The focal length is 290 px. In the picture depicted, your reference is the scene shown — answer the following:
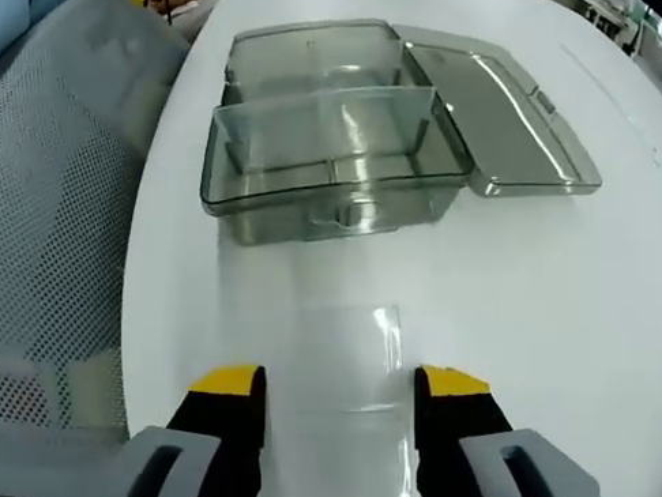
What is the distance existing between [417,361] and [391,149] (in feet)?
0.403

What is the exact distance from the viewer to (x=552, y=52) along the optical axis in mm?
254

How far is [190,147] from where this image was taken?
0.593ft

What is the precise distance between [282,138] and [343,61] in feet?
0.368

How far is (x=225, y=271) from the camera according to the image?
144 mm

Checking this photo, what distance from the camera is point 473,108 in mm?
152

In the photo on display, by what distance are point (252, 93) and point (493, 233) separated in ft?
0.655

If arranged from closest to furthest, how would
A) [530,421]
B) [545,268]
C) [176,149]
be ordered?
[530,421] < [545,268] < [176,149]

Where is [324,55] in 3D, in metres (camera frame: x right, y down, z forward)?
(-0.006, -0.154, 0.192)

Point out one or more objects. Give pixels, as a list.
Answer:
- white table (585, 315)
- clear divider (349, 356)

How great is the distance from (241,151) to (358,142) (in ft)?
0.222

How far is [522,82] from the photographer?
167 mm

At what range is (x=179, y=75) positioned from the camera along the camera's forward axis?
0.226m

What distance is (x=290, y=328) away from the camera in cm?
13.2

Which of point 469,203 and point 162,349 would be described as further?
point 469,203

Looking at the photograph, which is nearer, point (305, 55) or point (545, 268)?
point (545, 268)

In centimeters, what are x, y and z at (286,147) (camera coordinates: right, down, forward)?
(-2.6, -5.8, 15.7)

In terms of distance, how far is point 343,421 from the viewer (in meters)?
0.114
